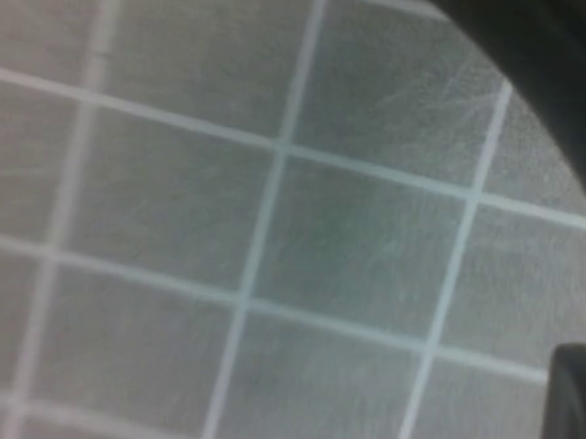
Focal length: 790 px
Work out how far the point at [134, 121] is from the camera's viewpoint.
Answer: 19.4 cm
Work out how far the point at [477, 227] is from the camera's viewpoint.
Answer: 19.1 cm
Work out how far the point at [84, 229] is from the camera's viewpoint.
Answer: 19.6 cm
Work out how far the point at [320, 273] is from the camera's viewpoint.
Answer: 19.4 cm
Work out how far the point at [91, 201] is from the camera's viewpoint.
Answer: 19.6 cm
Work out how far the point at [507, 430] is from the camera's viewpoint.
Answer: 19.4 cm
